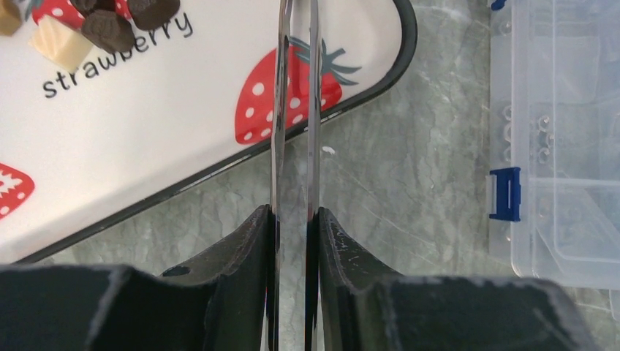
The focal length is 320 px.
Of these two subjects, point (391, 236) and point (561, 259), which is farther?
point (391, 236)

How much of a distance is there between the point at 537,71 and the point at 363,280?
16.7 cm

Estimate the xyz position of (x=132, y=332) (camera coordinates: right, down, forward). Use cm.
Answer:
(-2.1, 1.8, 3.7)

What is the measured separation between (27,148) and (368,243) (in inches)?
9.03

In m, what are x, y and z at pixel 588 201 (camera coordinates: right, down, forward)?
(0.133, 0.011, 0.148)

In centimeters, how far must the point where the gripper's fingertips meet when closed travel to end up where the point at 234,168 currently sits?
6.9

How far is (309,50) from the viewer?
0.652 ft

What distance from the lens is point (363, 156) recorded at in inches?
7.73

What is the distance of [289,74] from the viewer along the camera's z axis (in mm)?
198

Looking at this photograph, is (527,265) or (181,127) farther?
(181,127)

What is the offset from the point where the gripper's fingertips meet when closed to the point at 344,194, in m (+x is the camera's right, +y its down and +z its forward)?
(0.028, -0.007, 0.046)

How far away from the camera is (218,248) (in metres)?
0.09

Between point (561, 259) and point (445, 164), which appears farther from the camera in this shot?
point (445, 164)

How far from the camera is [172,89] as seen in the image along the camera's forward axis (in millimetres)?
203

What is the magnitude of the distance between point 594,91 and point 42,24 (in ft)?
1.12

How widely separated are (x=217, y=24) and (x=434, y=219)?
0.18m

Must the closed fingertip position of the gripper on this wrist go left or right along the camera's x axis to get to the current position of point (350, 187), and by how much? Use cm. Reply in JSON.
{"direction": "right", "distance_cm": 3.2}

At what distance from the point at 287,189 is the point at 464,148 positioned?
0.11 m

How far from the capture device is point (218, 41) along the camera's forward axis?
0.669 ft

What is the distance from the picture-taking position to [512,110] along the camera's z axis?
160mm

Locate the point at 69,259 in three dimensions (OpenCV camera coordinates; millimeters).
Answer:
(-154, 53, 201)

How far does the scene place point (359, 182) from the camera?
19.5 centimetres

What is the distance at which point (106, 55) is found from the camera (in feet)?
0.68

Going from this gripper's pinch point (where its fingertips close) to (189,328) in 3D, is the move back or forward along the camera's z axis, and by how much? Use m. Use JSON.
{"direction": "back", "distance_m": 0.096}
